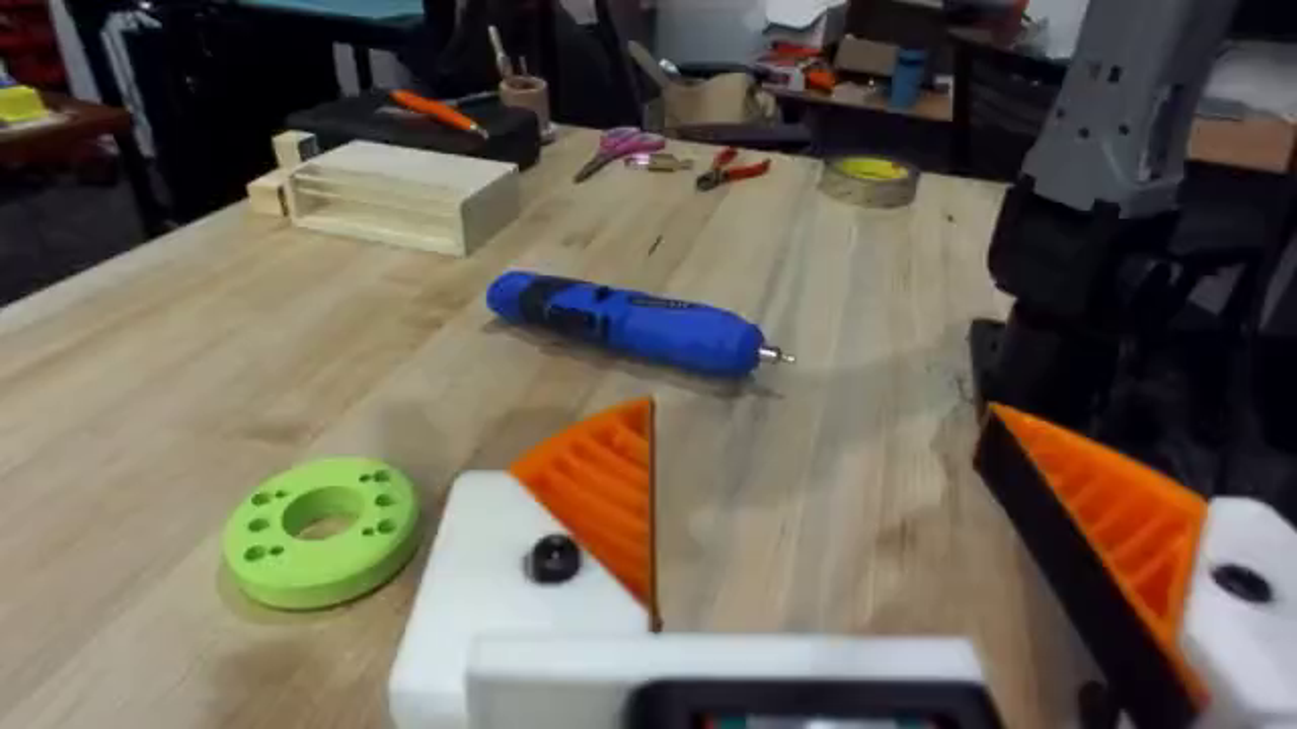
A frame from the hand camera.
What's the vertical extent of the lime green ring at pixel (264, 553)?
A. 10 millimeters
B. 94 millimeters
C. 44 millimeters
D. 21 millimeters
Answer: D. 21 millimeters
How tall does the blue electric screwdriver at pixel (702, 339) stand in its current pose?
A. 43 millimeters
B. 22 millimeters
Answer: A. 43 millimeters
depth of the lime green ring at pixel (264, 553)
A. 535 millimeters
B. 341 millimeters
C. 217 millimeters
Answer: B. 341 millimeters
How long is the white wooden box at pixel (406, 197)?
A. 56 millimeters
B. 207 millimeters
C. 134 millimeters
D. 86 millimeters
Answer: B. 207 millimeters
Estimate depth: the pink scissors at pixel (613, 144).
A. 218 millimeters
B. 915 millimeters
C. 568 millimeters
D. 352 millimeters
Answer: B. 915 millimeters
